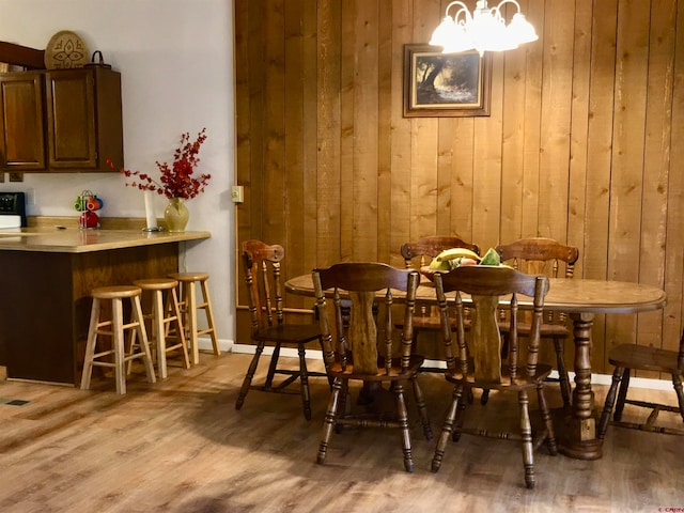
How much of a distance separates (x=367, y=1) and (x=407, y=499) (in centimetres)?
313

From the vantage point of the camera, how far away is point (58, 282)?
13.7 feet

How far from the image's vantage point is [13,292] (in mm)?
4289

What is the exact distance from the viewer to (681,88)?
13.2ft

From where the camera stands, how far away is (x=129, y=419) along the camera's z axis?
3.60 metres

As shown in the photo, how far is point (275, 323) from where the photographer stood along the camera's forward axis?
4.84 m

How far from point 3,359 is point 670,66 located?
4191mm

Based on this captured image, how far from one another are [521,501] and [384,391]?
129cm

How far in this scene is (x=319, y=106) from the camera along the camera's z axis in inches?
187

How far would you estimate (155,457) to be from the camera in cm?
309

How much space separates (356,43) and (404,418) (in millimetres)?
2613

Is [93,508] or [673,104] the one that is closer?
[93,508]

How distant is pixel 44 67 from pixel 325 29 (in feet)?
7.28

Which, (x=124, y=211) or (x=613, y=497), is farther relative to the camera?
(x=124, y=211)

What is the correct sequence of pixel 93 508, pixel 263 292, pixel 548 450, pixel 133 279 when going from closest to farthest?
pixel 93 508 < pixel 548 450 < pixel 263 292 < pixel 133 279

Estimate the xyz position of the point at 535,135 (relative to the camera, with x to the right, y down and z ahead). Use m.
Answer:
(1.15, -0.72, 4.32)

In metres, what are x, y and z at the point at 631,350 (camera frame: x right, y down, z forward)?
(1.34, 0.43, 3.38)

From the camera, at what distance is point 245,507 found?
2617 millimetres

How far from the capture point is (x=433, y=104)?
14.7 feet

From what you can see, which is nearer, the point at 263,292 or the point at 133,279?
the point at 263,292

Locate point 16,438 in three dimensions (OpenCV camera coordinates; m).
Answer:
(-1.48, 0.83, 3.31)

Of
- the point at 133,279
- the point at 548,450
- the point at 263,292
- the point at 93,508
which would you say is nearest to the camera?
the point at 93,508
